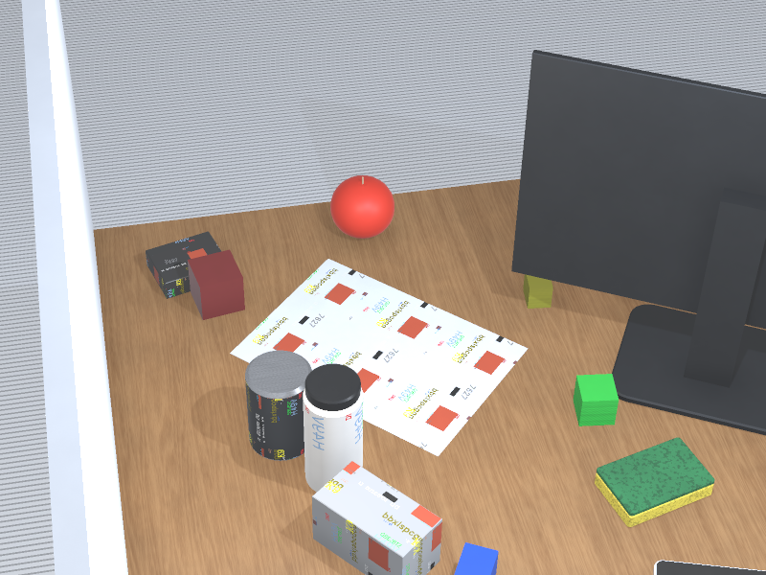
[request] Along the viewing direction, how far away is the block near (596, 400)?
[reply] 1.74 m
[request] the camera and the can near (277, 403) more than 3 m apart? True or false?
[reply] false
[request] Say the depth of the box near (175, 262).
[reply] 1.93 m
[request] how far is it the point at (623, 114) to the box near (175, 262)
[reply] 0.62 m
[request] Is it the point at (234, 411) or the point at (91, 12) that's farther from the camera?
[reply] the point at (91, 12)
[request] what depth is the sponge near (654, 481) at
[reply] 1.67 m
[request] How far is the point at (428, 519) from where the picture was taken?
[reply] 1.57 m
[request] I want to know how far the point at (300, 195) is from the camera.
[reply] 3.04 m
